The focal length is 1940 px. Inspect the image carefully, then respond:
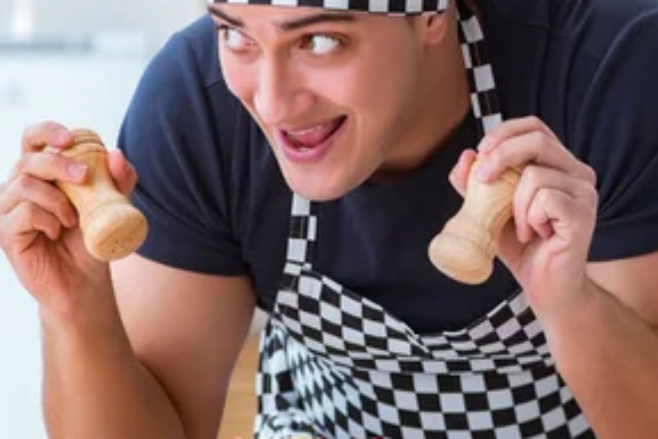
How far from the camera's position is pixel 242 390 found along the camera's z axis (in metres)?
4.29

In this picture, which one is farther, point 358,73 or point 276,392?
point 276,392

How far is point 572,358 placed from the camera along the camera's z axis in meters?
1.74

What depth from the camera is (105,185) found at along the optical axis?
1.68m

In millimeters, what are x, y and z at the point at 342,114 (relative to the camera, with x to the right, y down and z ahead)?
(12, -95, 1766)

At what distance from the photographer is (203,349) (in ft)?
6.82

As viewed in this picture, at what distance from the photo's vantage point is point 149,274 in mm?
2051

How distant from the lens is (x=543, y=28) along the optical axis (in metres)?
1.98

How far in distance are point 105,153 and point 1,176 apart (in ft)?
9.55

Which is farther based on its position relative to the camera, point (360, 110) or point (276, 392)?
point (276, 392)

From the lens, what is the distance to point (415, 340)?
6.53 feet

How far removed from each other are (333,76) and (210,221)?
0.34m

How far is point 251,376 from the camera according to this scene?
171 inches

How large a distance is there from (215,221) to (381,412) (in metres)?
0.28

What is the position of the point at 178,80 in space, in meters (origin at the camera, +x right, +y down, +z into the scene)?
(-0.16, -0.14, 2.03)

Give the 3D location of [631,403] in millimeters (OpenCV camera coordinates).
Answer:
(280, 171, 1793)

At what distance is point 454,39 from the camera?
1966mm

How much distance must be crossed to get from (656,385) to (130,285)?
588mm

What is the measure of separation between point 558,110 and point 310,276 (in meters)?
0.31

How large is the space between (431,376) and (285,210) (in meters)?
0.24
